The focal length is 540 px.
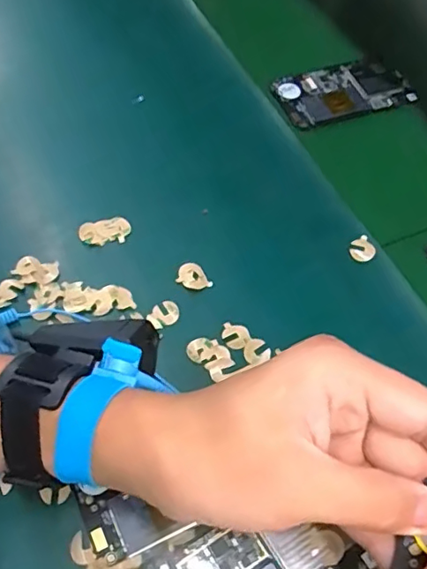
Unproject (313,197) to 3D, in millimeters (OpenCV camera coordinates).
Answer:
(78, -67, 427)

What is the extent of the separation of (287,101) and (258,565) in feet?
1.264

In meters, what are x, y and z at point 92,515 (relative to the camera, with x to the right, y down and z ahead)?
(-0.067, 0.128, 0.289)

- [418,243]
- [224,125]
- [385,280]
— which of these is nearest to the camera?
[385,280]

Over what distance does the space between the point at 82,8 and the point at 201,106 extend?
0.598 ft

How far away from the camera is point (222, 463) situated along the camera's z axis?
0.201 meters

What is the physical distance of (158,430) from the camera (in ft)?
0.725

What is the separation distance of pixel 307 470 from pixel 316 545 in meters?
0.113

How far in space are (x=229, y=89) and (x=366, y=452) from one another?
1.167 feet

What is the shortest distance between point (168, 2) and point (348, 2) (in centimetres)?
40.9

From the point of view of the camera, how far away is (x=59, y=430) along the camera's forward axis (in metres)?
0.241

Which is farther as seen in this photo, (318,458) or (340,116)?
(340,116)

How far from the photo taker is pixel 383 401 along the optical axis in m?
0.211

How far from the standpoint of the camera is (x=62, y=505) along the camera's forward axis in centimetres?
29.4

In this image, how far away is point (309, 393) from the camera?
0.212 m

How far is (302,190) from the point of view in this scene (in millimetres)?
430

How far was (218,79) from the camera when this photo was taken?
489mm

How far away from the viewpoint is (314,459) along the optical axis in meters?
0.202

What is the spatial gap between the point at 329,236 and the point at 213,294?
0.101 meters

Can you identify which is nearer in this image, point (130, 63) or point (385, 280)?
point (385, 280)

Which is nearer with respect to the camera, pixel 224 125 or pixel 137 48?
pixel 224 125

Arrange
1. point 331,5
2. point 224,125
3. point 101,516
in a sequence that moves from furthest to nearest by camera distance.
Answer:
point 331,5, point 224,125, point 101,516

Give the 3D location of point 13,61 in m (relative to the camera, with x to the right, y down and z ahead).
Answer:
(-0.185, -0.205, 0.504)
